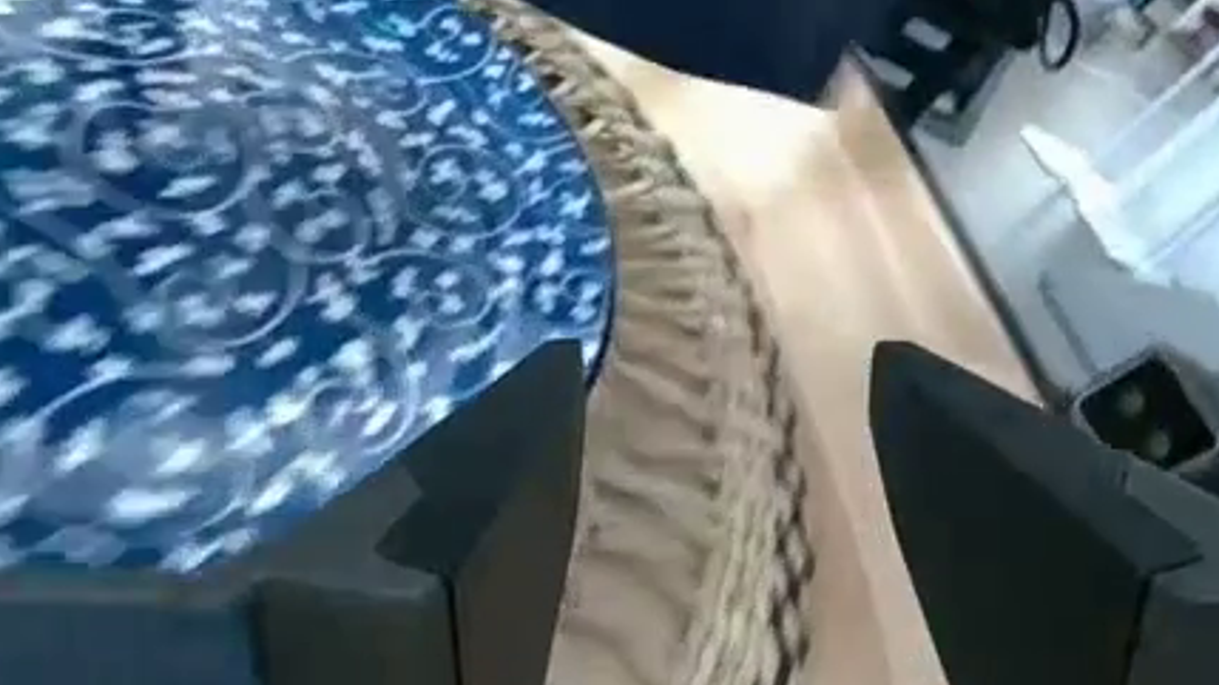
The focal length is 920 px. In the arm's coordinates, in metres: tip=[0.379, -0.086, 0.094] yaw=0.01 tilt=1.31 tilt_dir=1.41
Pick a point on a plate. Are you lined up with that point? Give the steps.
Plate: pixel (98, 271)
Spot straight below the gripper: (431, 674)
Offset right in the picture ≈ -0.078 m
Offset up in the picture ≈ 0.054 m
Picture right, in the arm's axes = (cos(yaw), sin(yaw)) = (cos(0.01), sin(0.01)) = (1.000, 0.010)
Picture up, in the arm's axes = (-sin(yaw), cos(yaw)) = (-0.010, 1.000)
Move = offset right × picture right + offset up × picture up = -0.078 × (1.000, 0.010) + 0.054 × (-0.010, 1.000) = (-0.079, 0.053) m
Goal = tip + move = (0.379, -0.086) + (-0.079, 0.053) = (0.300, -0.033) m
Length of the move = √((-0.079)² + 0.053²) = 0.095 m
Lined up (within 0.02 m)? 0.095 ≥ 0.02, so no
